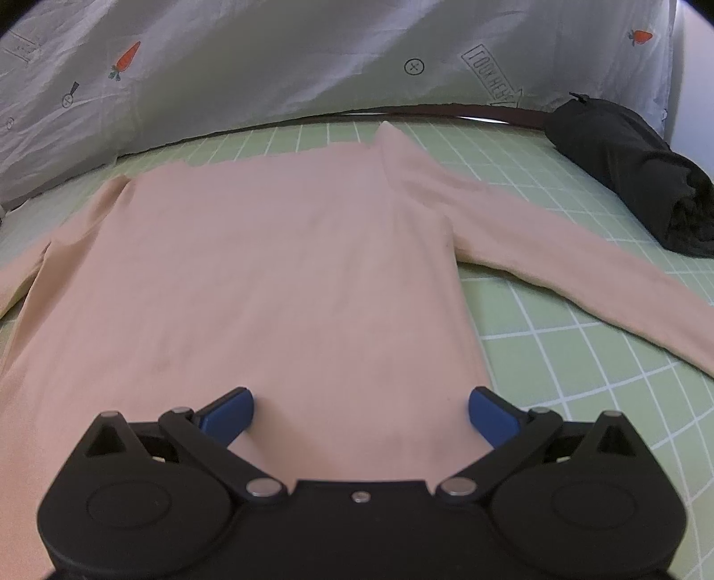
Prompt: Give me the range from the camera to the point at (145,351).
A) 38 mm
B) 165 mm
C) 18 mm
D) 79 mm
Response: B) 165 mm

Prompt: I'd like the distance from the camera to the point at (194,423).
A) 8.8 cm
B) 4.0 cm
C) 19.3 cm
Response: A) 8.8 cm

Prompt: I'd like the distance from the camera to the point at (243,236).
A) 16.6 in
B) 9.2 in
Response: B) 9.2 in

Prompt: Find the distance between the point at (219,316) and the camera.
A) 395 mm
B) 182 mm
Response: B) 182 mm

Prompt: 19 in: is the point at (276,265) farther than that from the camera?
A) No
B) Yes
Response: A) No

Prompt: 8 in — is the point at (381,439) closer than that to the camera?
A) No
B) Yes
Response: B) Yes

